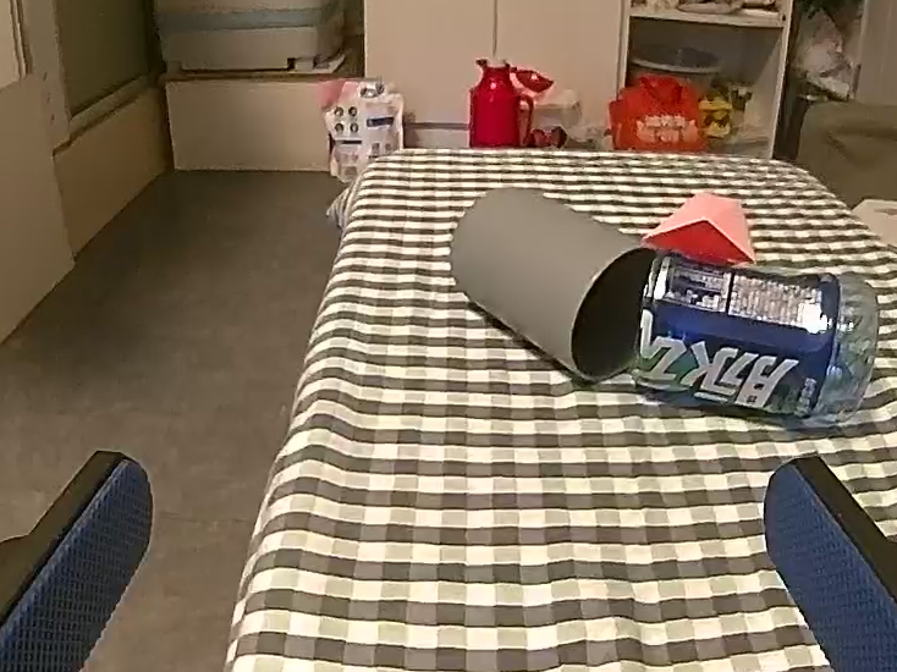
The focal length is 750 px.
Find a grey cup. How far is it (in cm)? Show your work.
Position in the image: (545, 286)
Opposite edges: (522, 340), (585, 214)
Size in pixels = √((585 - 522)² + (340 - 214)²) = 141 px
Physical size ≈ 6.8 cm
Depth = focal length · physical size / size in pixels = 750 · 6.8 / 141 = 36.2 cm
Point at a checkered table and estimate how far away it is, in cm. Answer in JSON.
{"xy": [545, 610], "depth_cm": 23.9}
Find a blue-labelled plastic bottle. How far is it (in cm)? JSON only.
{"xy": [765, 347], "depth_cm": 30.2}
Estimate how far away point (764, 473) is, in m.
0.30
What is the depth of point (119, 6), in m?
1.73
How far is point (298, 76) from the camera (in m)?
1.92
